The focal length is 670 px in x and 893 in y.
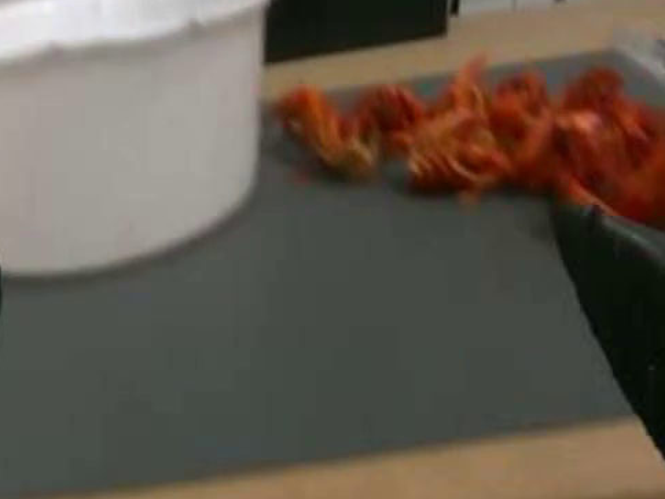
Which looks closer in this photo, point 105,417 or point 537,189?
point 105,417

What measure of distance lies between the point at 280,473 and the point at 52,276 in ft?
0.57

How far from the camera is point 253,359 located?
272 millimetres

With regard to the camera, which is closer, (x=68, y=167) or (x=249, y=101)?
(x=68, y=167)

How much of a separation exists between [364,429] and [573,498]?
6.4cm

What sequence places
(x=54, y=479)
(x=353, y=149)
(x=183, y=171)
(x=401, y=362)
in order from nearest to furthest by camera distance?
1. (x=54, y=479)
2. (x=401, y=362)
3. (x=183, y=171)
4. (x=353, y=149)

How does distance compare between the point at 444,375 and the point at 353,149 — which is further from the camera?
the point at 353,149

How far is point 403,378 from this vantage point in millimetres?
259

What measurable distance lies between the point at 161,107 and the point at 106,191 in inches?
1.63

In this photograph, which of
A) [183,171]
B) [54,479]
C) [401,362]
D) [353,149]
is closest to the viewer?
[54,479]

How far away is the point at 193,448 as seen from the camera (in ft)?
0.76

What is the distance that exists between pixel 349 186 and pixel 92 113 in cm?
16.1

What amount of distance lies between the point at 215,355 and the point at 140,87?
0.10 meters

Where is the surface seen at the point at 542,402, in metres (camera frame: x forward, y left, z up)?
(0.246, -0.070, -0.038)

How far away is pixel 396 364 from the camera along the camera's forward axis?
0.27 meters

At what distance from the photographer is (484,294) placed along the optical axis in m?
0.30

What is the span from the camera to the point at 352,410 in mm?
246

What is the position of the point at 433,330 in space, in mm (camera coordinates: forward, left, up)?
(283, -39, -24)

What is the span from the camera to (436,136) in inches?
14.95

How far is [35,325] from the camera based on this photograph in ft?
0.98

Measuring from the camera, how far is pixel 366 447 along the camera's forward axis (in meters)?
0.23

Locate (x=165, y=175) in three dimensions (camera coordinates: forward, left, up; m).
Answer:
(0.331, 0.085, 0.028)
